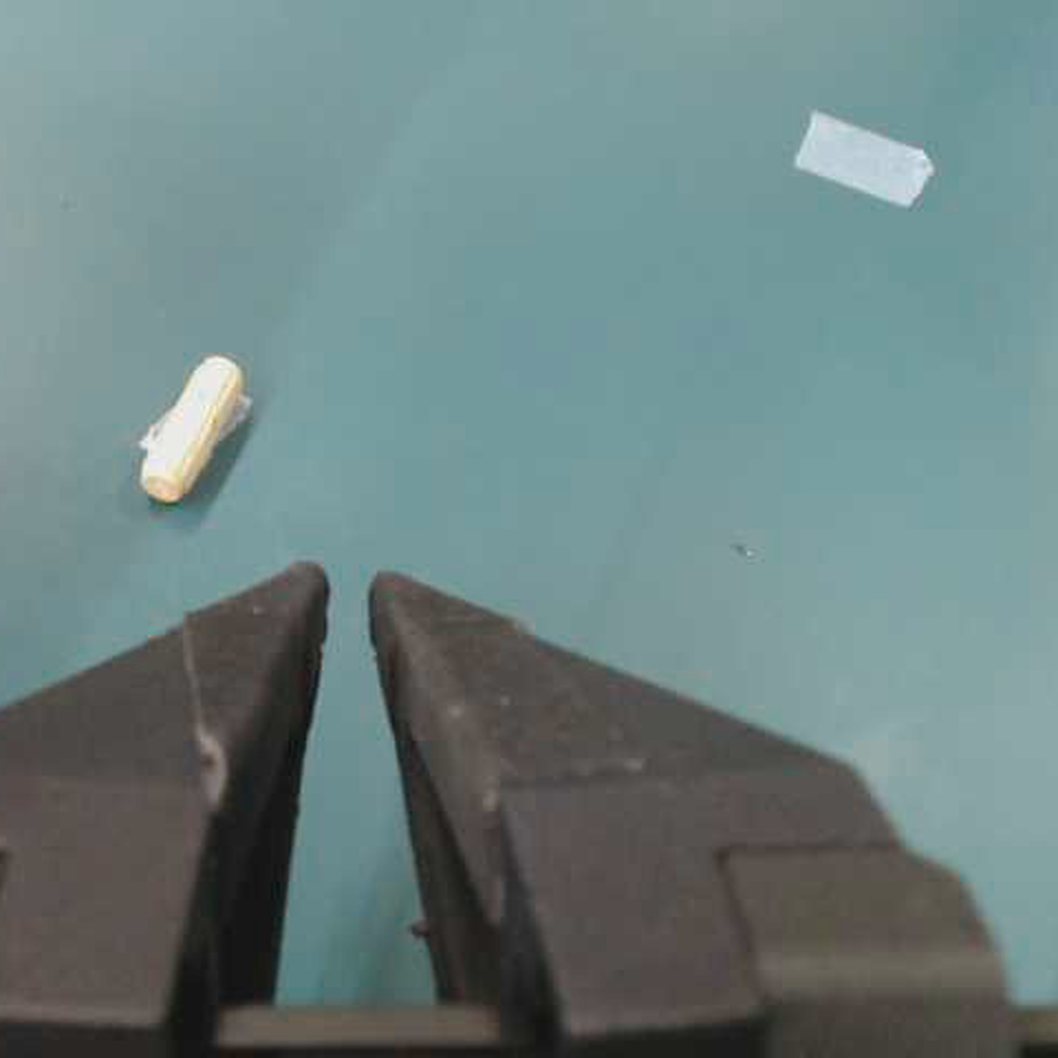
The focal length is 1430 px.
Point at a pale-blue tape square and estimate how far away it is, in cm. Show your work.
Location: (865, 162)
Edge pixels: (802, 139), (929, 184)
Size in pixels = √((929 - 802)² + (184 - 139)²) = 135 px
Real size ≈ 2.6 cm
Distance from the camera = focal length × real size / size in pixels = 1430 × 2.6 / 135 = 27.5 cm
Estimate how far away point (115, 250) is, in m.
0.23
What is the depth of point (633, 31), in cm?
28.5
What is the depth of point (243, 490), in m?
0.21
